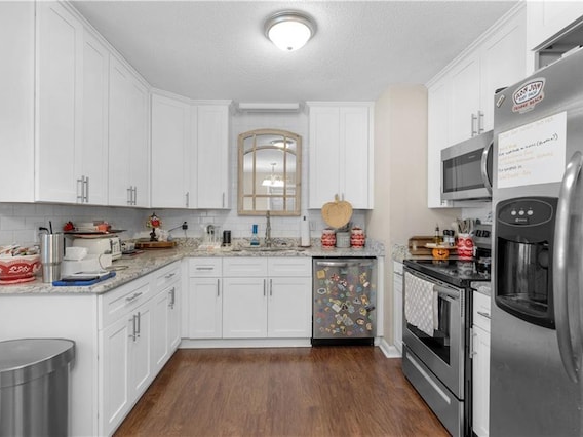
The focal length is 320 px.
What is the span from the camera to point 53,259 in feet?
5.52

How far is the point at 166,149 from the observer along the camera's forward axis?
3.30 meters

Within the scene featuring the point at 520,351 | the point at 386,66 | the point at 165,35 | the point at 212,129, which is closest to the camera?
the point at 520,351

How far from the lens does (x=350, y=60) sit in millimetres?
2576

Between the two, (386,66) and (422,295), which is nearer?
(422,295)

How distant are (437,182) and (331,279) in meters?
1.33

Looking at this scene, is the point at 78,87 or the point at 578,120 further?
the point at 78,87

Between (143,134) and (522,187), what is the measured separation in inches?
119

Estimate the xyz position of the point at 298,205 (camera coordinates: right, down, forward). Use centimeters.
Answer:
(7, -15, 377)

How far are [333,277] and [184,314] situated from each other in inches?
59.5

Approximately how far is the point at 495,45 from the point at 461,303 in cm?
170

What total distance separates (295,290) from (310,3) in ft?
7.81

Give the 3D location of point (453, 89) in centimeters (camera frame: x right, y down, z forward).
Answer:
(132, -105, 263)

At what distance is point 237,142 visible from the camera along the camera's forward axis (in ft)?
12.4

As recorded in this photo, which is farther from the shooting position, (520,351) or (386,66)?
(386,66)

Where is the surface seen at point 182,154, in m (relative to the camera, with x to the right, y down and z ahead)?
(-1.19, -0.70, 3.40)

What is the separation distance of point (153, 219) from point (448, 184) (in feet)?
9.80

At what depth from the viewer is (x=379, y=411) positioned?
2.14 metres

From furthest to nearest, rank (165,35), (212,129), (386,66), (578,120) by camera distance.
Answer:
(212,129), (386,66), (165,35), (578,120)

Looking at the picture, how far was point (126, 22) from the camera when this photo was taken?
204 cm

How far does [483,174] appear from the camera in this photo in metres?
1.90

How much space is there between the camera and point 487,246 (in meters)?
2.49

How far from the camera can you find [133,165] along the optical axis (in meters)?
2.84
